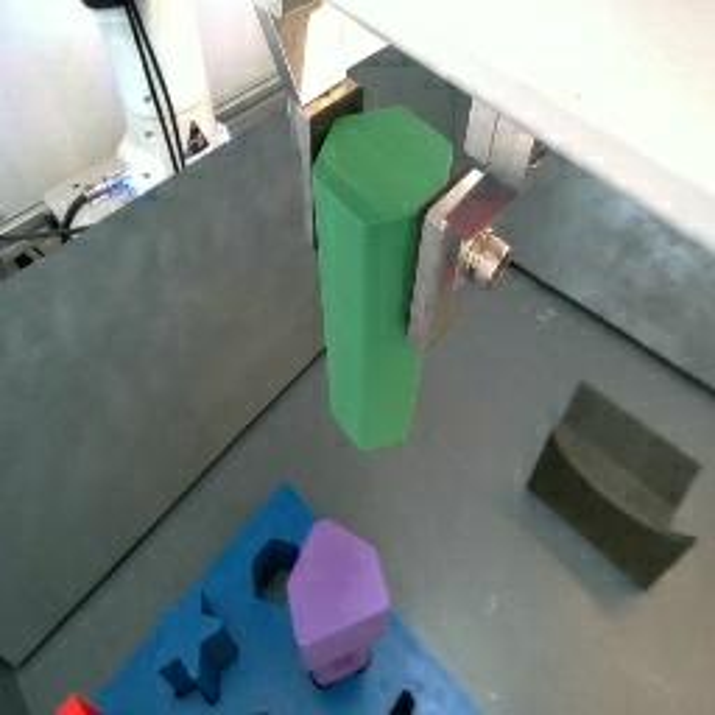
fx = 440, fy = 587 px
Operator: Can you tell how far pixel <403, 303> is from the camera? Report lengths in inches.
Robot: 5.4
Operator: How far does pixel <512, 333> lie from the point of view of this shot? Report lengths in inches.
Robot: 21.8
Operator: Pixel <177, 79> is how far from the camera? Report lengths in inches.
Robot: 20.4
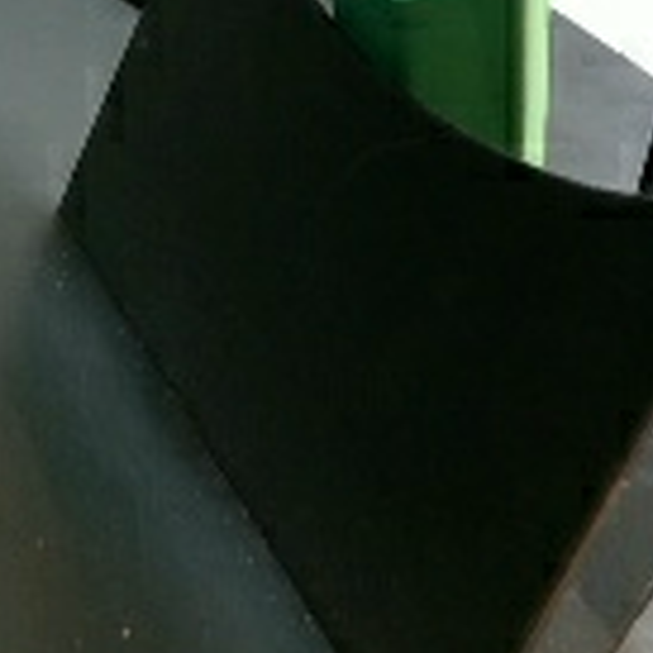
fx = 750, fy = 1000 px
Operator: Can you tell how far pixel <154, 631> is from the camera? Report lengths in inches.
Robot: 3.7
Operator: How far does pixel <7, 7> lie from the point of view of this shot? Report lengths in inches.
Robot: 10.4
Operator: Pixel <50, 369> is how far from the camera? Report lengths in inches.
Robot: 4.8
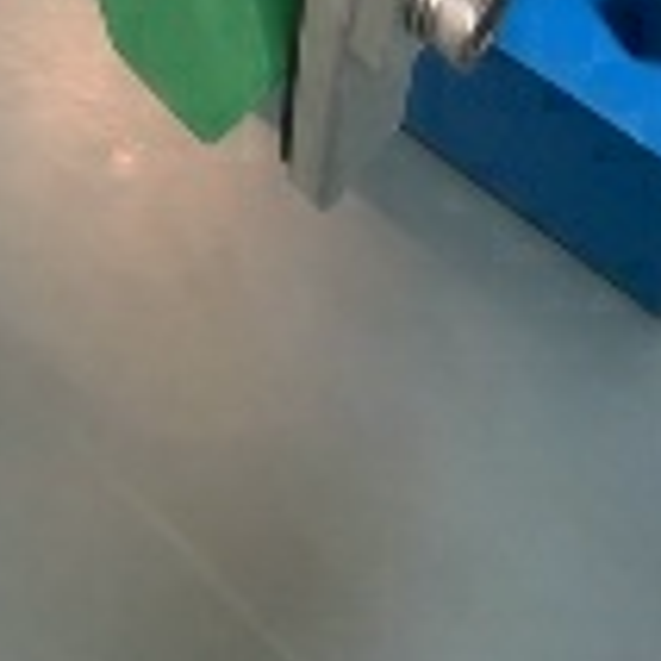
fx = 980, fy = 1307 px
Operator: Can you tell how far pixel <71, 495> is from the camera? Report lengths in inches.
Robot: 11.7
Operator: How far does pixel <302, 159> lie from the point of view of this shot? Report lengths in inches.
Robot: 5.3
Operator: Pixel <533, 651> is how far from the camera? Report lengths in inches.
Robot: 11.7
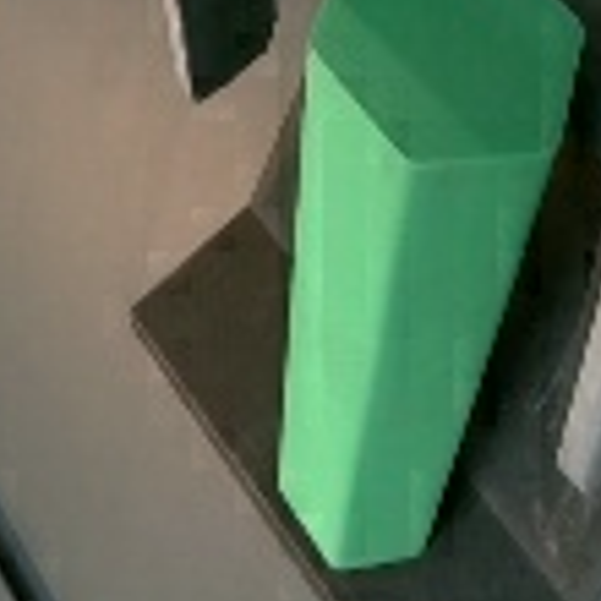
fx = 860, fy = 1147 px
Operator: Can you tell how far pixel <46, 532> is from the camera? Report lengths in inches.
Robot: 12.1
Operator: How far does pixel <521, 139> lie from the point of view of this shot? Report lengths in inches.
Robot: 4.5
Operator: Pixel <472, 505> is how far from the camera? Report lengths in inches.
Robot: 7.9
